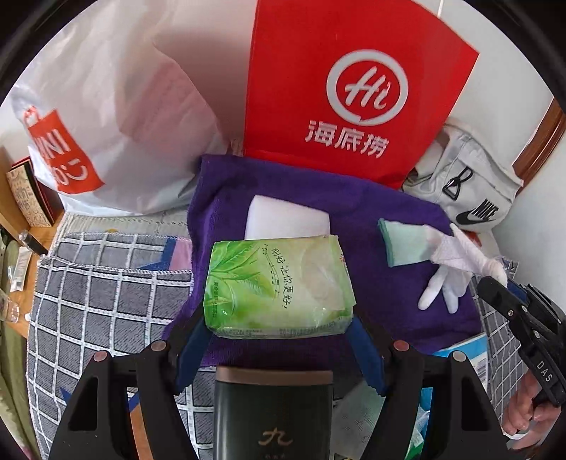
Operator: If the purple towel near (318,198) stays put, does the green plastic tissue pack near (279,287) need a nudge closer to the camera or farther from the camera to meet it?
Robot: farther
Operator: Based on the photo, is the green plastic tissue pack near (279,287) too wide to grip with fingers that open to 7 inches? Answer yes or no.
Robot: no
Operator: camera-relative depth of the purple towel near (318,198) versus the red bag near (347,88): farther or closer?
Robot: farther
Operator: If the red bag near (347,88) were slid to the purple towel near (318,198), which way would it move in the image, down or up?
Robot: down
